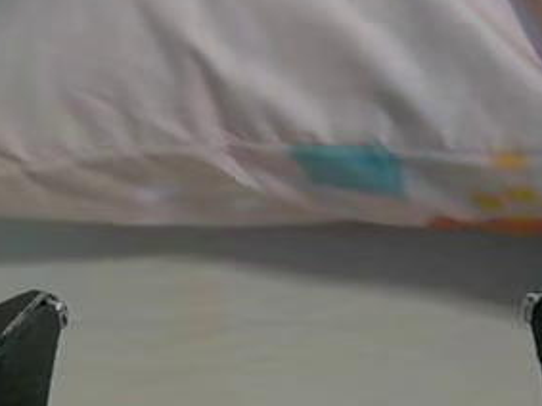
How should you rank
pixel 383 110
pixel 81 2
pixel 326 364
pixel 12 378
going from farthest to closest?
pixel 326 364, pixel 81 2, pixel 383 110, pixel 12 378

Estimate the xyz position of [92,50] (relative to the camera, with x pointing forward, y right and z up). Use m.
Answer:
(0.271, -0.062, 0.053)

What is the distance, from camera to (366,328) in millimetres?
334

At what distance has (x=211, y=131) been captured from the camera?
0.818 ft

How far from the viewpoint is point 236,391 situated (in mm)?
321

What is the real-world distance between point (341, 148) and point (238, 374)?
128mm

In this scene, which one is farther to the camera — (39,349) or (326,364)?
(326,364)

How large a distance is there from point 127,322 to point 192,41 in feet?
0.459

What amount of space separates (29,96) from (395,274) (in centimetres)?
17.3

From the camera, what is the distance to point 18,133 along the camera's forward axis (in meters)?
0.280

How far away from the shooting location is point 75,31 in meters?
0.275

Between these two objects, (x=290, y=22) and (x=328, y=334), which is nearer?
(x=290, y=22)

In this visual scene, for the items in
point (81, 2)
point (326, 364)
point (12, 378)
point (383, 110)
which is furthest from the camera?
point (326, 364)

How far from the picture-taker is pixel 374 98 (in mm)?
238

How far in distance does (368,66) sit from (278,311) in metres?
0.137

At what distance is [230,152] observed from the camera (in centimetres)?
26.0

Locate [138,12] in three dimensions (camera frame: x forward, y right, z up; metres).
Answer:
(0.267, -0.045, 0.065)

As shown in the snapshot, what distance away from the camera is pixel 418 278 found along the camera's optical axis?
13.62 inches

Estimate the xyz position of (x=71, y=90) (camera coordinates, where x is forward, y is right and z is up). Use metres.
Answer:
(0.273, -0.070, 0.039)

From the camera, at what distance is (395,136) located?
24.0 cm

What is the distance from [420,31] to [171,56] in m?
0.081

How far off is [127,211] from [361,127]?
10.4cm

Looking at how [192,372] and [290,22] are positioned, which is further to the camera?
[192,372]
